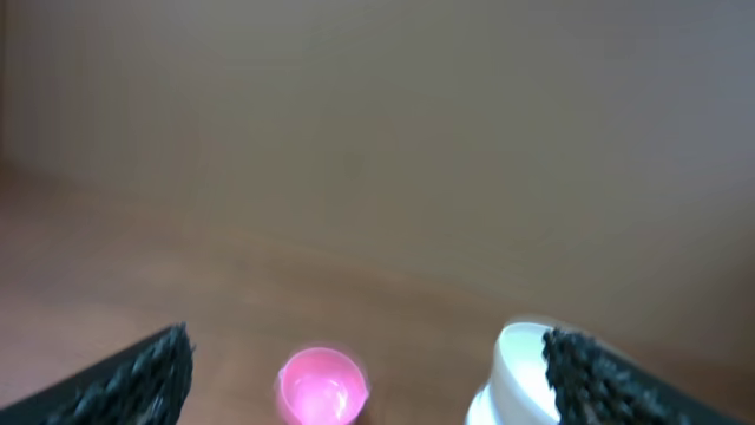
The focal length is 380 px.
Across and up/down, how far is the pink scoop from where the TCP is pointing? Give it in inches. In the wrist camera view, aligning the jaws with the pink scoop takes a move of 2.0 inches left and 8.9 inches down.
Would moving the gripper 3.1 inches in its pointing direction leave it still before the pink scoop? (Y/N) Y.
